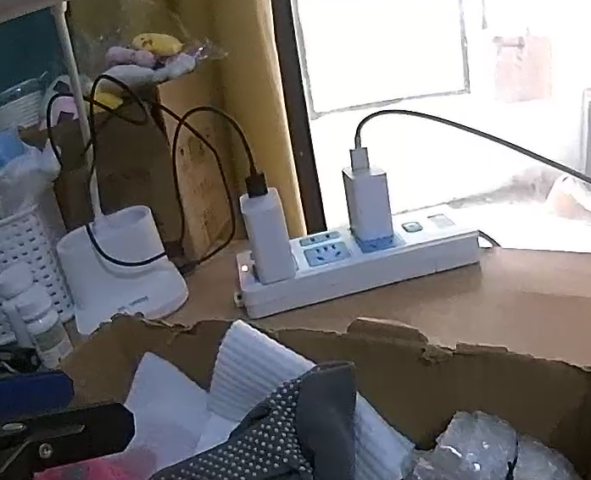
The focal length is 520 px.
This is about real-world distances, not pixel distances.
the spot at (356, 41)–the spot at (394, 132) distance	16.3 inches
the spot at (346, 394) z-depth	7.7 inches
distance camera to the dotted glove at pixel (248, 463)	7.3 inches
